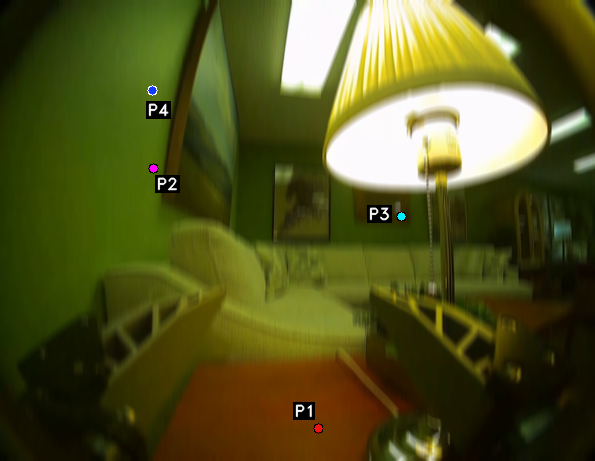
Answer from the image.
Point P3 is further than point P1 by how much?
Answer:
Approximately 115.8 in.
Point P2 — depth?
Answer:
Approximately 29.9 in.
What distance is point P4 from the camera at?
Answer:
Approximately 26.9 in.
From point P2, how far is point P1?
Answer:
Approximately 34.6 in.
